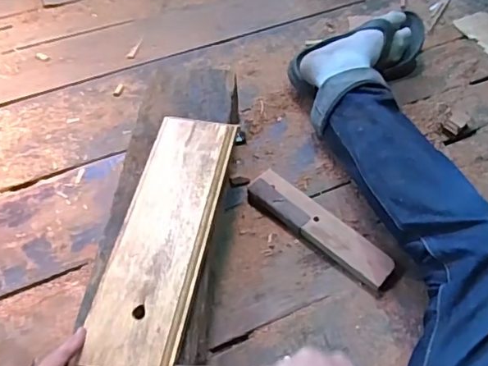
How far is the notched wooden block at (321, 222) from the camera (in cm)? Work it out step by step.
Endpoints: (252, 180), (388, 279)
Actual size: about 24.9 cm
Size in pixels = sqrt((388 - 252)^2 + (279 - 180)^2) = 168 px
Focal length: about 510 px
Distance from the camera = focal length * actual size / size in pixels = 510 * 24.9 / 168 = 75.6 cm
